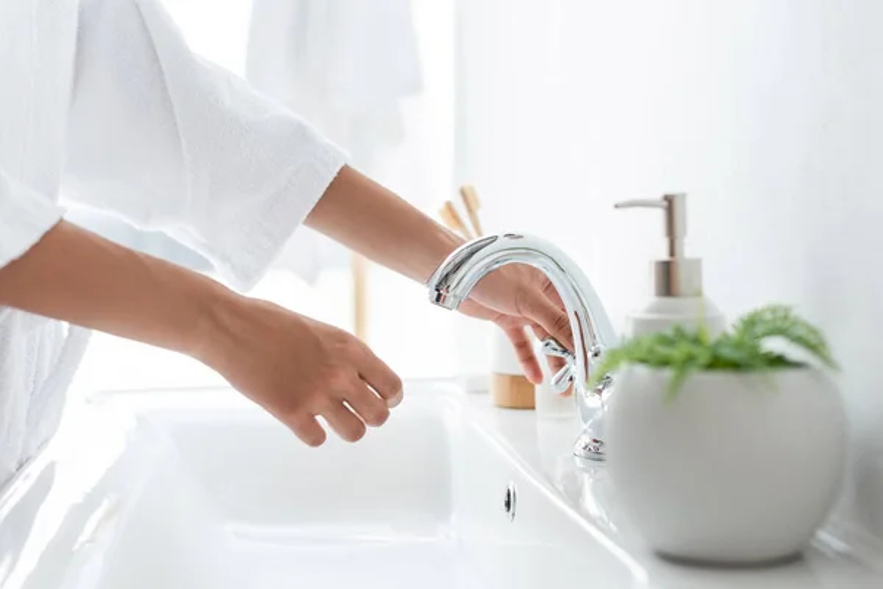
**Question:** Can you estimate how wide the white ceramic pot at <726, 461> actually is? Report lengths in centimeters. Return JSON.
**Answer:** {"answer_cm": 13}

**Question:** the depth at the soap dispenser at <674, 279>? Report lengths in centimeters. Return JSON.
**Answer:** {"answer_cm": 113}

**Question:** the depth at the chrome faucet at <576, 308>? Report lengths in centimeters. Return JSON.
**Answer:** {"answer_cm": 120}

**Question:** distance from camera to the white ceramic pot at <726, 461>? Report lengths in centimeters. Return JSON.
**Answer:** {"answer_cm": 93}

